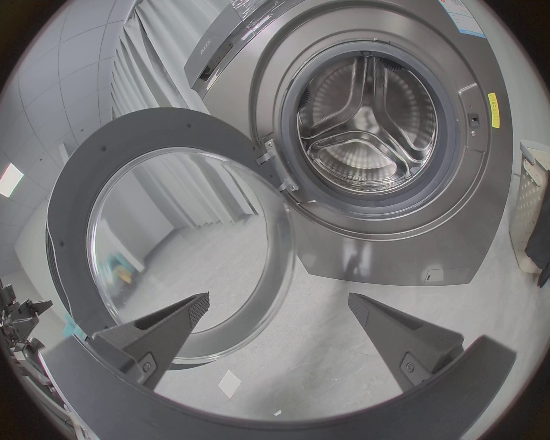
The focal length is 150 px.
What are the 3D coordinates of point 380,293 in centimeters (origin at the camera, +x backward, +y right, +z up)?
(-39.9, 34.7, -24.2)

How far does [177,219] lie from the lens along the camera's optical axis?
2214 mm

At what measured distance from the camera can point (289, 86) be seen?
201mm

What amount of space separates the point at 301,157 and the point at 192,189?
4.623 ft

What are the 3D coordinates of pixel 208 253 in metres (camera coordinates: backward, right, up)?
(-1.296, -0.614, -0.314)

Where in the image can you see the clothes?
(541, 246)

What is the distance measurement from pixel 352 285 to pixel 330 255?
0.577 feet

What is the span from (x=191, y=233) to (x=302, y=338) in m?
2.16

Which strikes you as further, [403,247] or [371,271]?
[371,271]

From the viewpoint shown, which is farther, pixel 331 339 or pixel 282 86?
pixel 331 339

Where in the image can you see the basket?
[530,206]

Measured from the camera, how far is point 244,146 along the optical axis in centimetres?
26.8

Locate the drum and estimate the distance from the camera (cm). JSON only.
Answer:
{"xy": [367, 125], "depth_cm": 37.7}

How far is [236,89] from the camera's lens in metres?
0.24

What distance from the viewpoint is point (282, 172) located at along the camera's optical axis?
31.9cm

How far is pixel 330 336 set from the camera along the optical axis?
1.235ft

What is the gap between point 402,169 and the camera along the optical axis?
395mm

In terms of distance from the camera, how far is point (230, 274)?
2.983 ft

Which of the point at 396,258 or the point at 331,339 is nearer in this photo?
the point at 396,258

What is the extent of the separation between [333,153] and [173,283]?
156.7 centimetres
